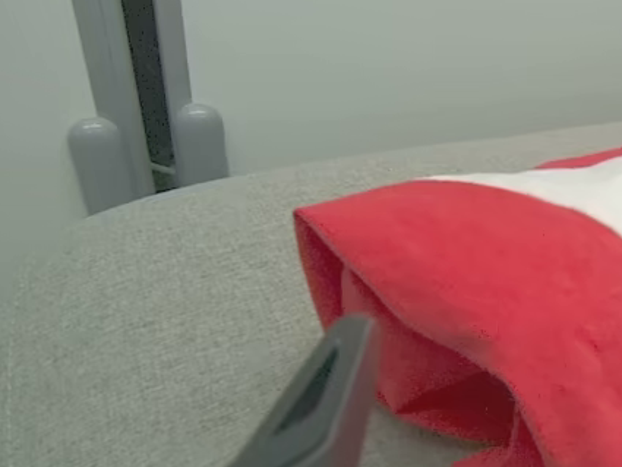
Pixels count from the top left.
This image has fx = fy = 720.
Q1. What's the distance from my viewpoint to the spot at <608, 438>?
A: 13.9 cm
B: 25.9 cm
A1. A

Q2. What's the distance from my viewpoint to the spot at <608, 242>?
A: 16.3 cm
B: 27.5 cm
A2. A

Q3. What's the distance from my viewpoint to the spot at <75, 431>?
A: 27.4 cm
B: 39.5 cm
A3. A

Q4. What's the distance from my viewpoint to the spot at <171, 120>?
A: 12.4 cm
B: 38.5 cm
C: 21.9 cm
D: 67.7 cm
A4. D

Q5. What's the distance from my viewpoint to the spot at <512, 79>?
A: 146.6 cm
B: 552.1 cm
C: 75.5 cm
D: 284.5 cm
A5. C

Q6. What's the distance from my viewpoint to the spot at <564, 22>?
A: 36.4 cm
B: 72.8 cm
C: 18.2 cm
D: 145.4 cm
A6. B

